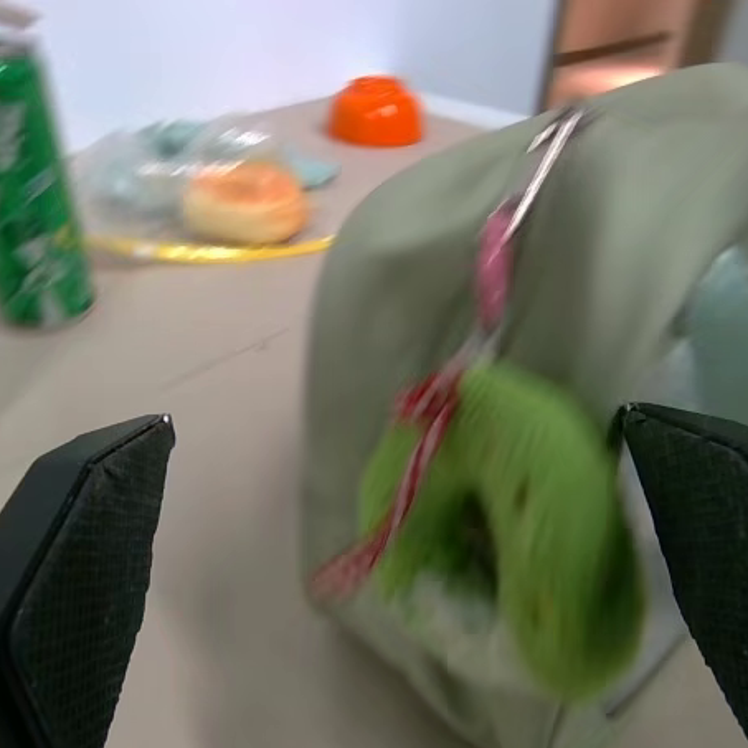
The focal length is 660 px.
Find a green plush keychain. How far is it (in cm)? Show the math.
Pixel: (509, 570)
Edges: (418, 488), (643, 590)
Span in pixels = sqrt((643 - 418)^2 + (590 - 488)^2) = 247 px
Physical span ≈ 3.7 cm
Depth = focal length * physical span / span in pixels = 660 * 3.7 / 247 = 9.9 cm
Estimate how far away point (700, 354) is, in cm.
11.1
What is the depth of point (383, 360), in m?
0.134
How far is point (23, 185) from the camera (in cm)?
31.9
